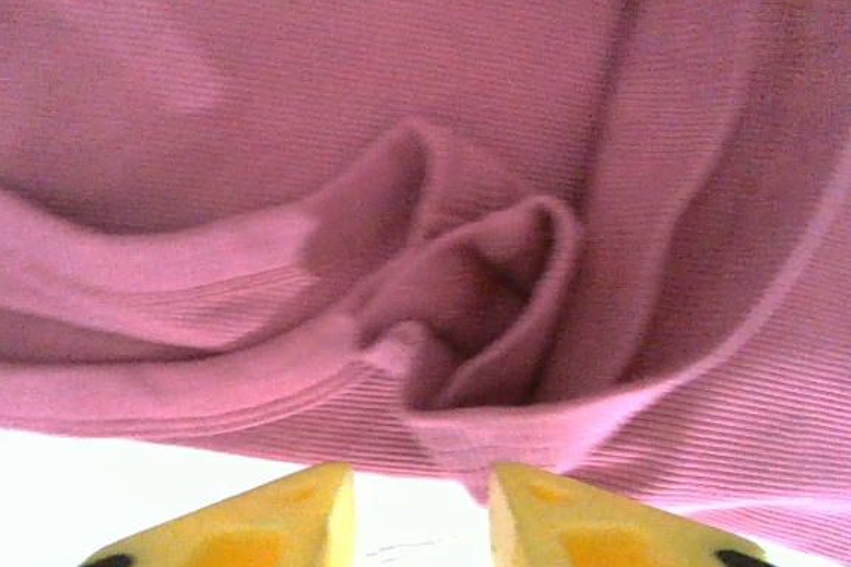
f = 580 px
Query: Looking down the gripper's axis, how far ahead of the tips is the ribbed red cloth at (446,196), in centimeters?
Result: 7
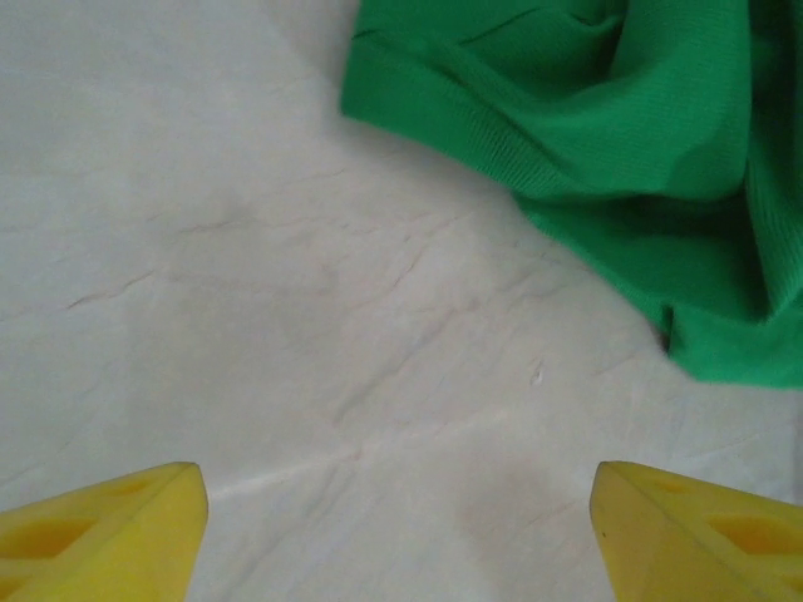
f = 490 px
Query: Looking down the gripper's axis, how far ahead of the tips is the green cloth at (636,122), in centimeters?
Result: 8
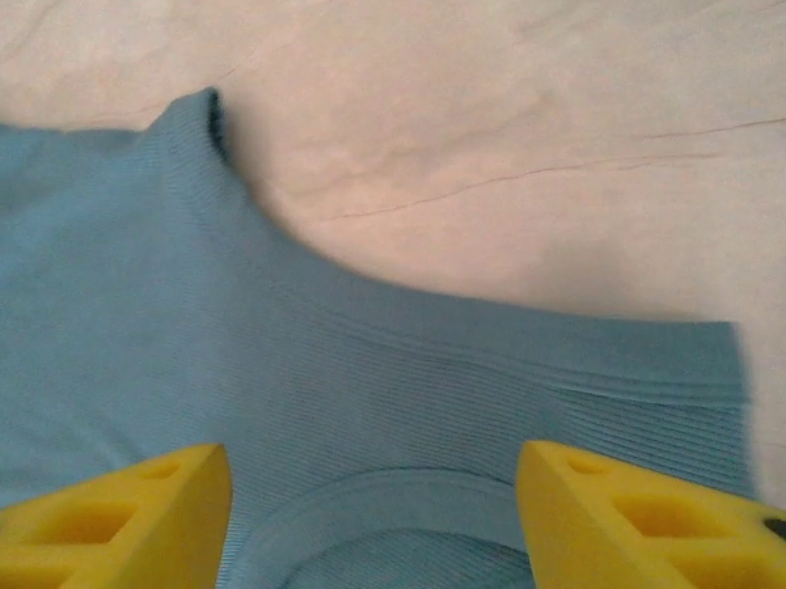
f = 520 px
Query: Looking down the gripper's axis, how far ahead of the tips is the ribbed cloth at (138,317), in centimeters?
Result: 11
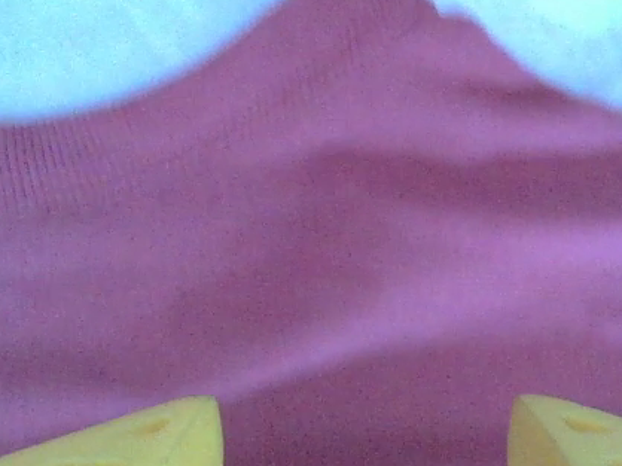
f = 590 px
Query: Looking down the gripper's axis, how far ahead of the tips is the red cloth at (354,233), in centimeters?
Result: 6
